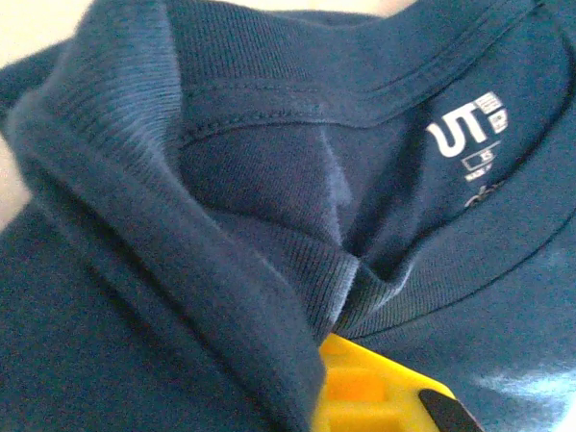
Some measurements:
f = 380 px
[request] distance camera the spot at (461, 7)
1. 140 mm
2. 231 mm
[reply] 1. 140 mm
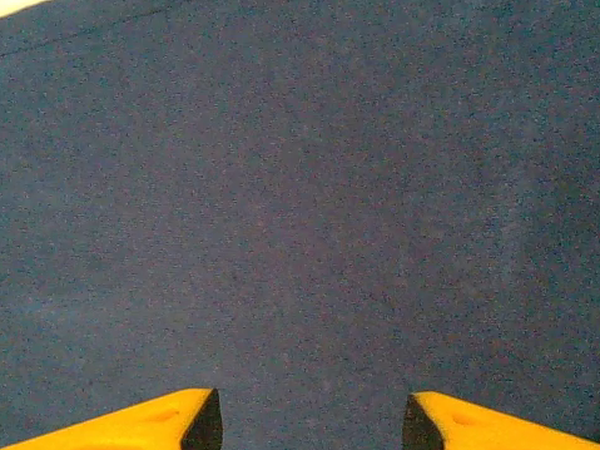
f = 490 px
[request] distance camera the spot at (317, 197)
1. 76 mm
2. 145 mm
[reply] 2. 145 mm
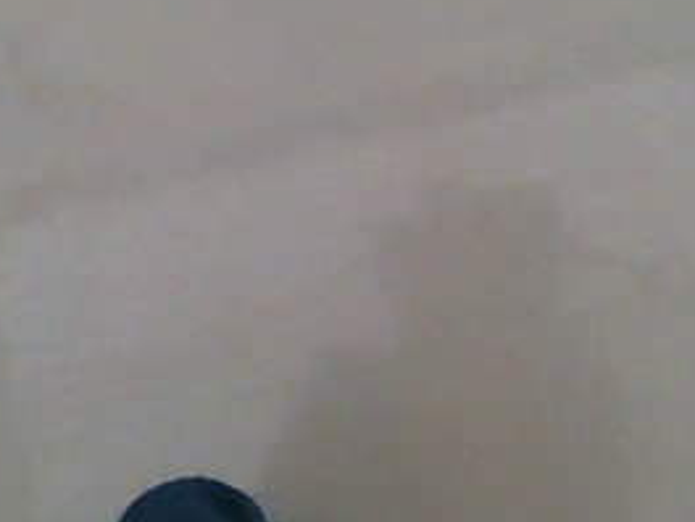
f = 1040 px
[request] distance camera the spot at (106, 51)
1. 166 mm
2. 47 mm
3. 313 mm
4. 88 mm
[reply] 1. 166 mm
